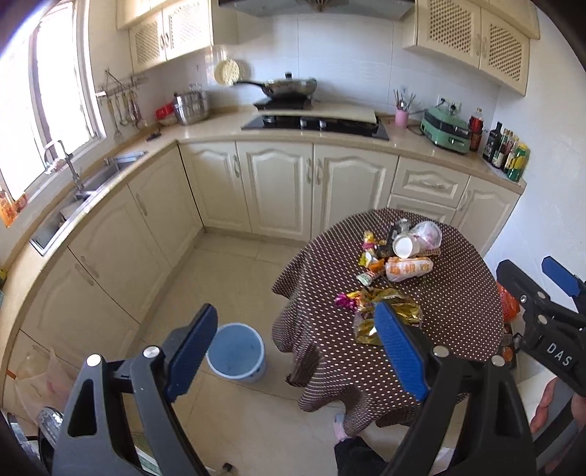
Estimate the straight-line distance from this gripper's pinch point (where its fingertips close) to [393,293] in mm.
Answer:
332

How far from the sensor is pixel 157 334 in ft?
3.511

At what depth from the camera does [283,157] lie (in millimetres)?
1070

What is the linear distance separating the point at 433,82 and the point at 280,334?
1634 millimetres

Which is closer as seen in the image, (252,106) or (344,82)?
(344,82)

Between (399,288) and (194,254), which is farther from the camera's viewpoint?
(194,254)

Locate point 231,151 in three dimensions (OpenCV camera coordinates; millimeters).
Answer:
(-338, -499, 1099)

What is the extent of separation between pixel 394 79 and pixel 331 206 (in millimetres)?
953

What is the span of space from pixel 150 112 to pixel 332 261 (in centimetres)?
180.3

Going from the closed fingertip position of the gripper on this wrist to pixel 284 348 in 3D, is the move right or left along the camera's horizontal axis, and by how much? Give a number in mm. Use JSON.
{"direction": "left", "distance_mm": 35}

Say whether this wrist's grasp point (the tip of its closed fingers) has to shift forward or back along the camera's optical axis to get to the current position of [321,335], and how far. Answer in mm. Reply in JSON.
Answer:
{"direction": "forward", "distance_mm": 281}

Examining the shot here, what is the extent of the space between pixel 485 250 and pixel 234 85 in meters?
2.082

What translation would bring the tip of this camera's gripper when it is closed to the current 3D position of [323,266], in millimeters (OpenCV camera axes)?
(69, 18, 400)

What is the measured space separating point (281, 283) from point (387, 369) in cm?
47.0

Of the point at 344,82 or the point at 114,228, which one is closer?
the point at 114,228

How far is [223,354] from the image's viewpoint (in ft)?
2.982

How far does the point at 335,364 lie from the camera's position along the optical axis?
1.213 ft

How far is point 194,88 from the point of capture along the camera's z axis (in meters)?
1.218

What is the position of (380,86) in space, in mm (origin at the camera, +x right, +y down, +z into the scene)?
(546, -1005, 1099)

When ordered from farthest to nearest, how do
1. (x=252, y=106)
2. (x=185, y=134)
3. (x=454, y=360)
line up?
(x=252, y=106), (x=185, y=134), (x=454, y=360)

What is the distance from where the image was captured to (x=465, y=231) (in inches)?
41.59

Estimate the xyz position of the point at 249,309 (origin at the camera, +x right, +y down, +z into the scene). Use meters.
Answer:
(-0.254, 0.365, 1.212)

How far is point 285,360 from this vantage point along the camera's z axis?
0.999 metres

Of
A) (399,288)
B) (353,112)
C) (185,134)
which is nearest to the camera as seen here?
(399,288)

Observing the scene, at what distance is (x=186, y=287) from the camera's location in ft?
4.283

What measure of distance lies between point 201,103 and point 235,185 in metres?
0.690

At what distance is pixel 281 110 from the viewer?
39.76 inches
